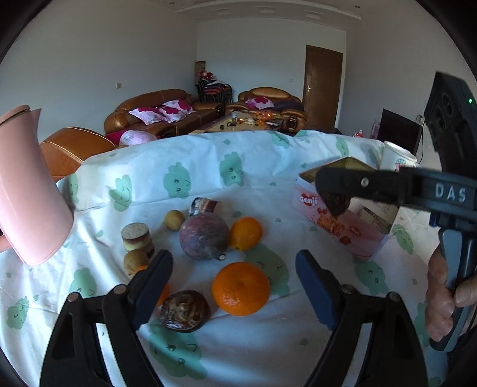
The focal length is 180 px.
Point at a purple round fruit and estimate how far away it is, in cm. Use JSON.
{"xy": [204, 235], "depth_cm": 16.2}
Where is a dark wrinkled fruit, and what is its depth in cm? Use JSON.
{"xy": [186, 309], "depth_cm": 12.0}
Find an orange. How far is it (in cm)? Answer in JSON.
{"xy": [241, 286], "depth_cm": 12.7}
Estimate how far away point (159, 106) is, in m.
2.422
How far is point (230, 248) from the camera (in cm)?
19.7
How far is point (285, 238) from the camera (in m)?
0.207
